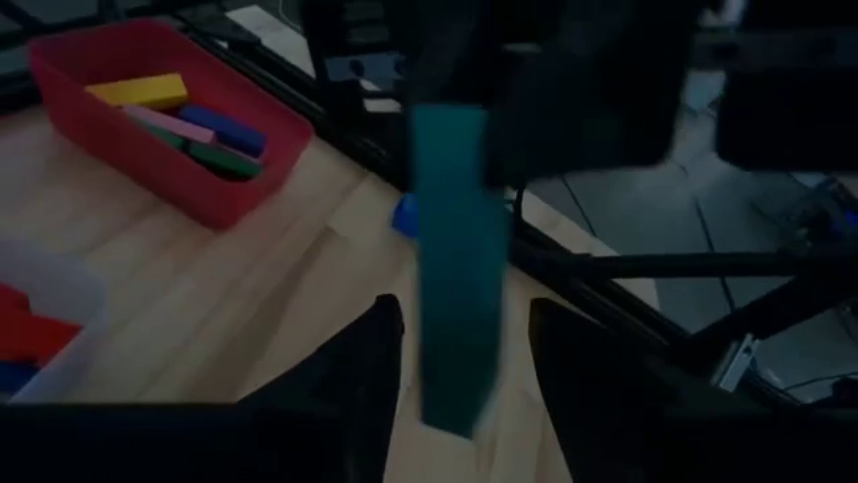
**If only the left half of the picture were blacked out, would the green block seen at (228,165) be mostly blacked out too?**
Yes.

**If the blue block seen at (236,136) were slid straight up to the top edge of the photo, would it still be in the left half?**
Yes.

